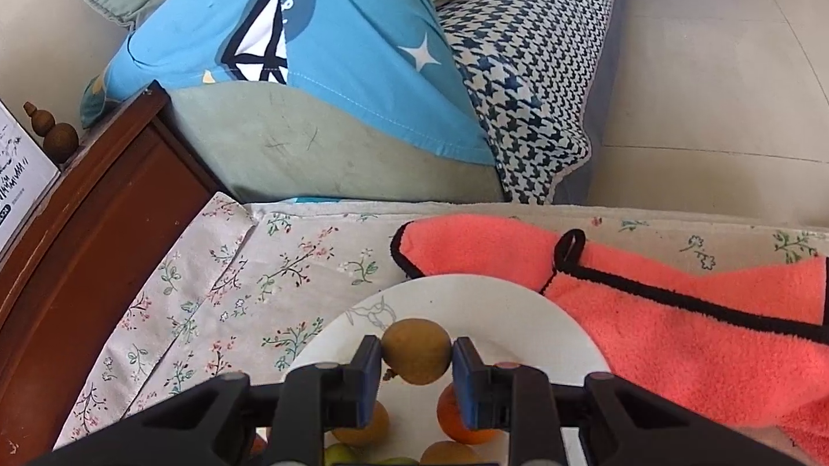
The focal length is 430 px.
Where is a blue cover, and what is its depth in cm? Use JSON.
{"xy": [311, 3], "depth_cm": 22.8}
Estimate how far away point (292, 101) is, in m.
0.308
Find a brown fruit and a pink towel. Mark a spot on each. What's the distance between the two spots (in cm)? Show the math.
Brown fruit: pixel (415, 345), depth ≈ 13.3 cm
Pink towel: pixel (753, 348), depth ≈ 11.6 cm
Difference across the image ≈ 12.1 cm
Depth difference = 13.3 - 11.6 = 1.7 cm
Total distance = √(difference across the image² + depth difference²) = √(12.1² + 1.7²) = 12.2 cm
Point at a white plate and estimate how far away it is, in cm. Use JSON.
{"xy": [508, 322], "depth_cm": 20.5}
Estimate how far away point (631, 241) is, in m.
0.223
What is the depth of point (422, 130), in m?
0.285
